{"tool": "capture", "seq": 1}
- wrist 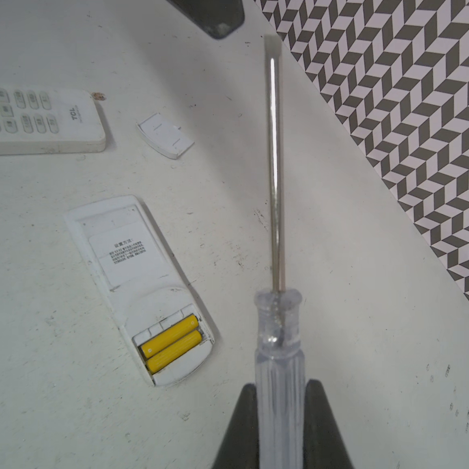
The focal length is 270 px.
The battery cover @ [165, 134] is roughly 5 centimeters across.
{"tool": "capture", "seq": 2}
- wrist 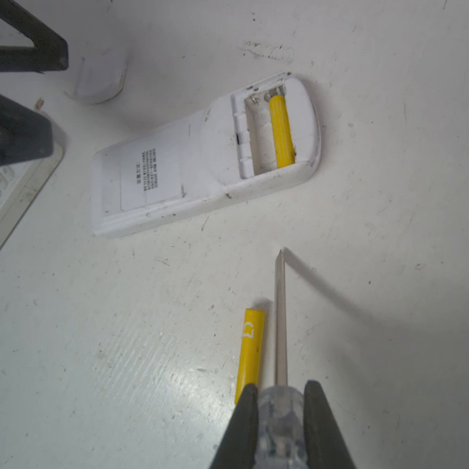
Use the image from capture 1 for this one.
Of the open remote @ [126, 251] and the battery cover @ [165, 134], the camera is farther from the battery cover.
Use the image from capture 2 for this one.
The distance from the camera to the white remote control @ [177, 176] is 16 centimeters.
